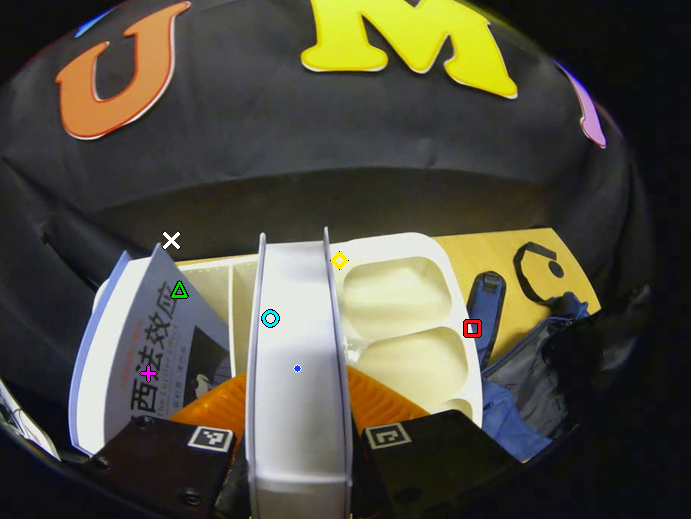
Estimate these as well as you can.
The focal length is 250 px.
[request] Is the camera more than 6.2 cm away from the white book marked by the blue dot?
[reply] yes
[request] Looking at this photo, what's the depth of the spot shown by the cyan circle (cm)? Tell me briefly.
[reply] It's about 11.1 cm away.
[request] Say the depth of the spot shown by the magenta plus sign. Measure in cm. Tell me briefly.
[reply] Around 7.7 cm.
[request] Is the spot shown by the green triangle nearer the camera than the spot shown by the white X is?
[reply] yes
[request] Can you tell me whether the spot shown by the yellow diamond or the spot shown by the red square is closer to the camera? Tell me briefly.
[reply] The spot shown by the yellow diamond, I think.
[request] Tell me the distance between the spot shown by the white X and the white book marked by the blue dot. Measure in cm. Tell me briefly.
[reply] About 40.9 cm, straight-line.
